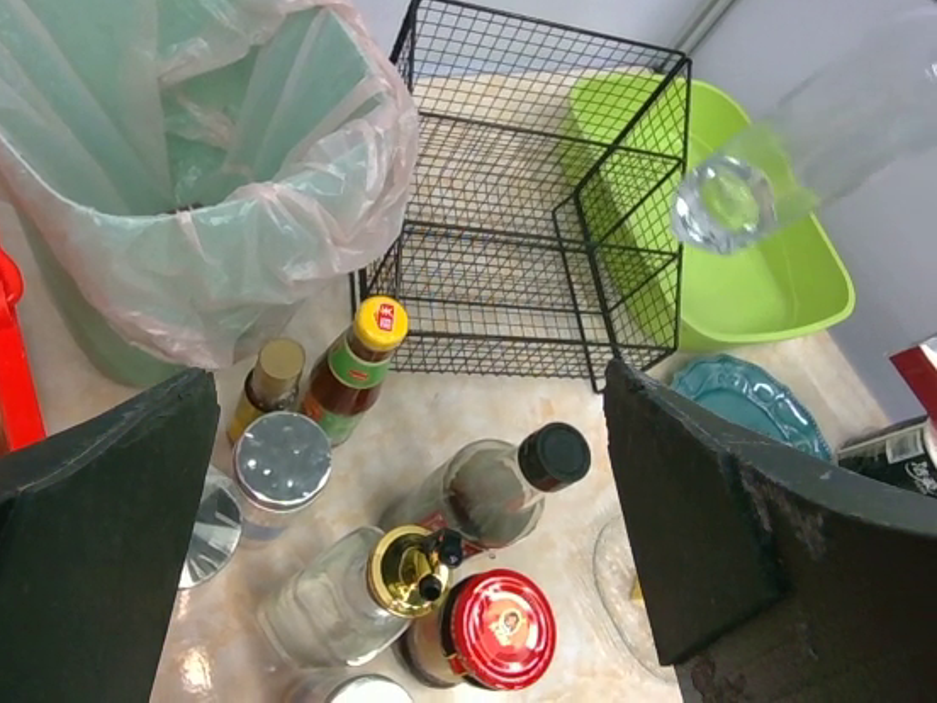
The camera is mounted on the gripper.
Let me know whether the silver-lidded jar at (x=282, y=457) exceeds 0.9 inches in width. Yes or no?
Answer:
Yes.
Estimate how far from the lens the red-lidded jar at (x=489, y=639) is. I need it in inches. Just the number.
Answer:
15.2
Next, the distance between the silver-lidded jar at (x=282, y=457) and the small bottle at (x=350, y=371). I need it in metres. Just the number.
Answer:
0.075
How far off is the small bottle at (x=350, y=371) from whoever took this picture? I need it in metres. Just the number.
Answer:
0.436
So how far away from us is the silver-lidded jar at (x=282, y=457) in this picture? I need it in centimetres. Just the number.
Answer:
38.9
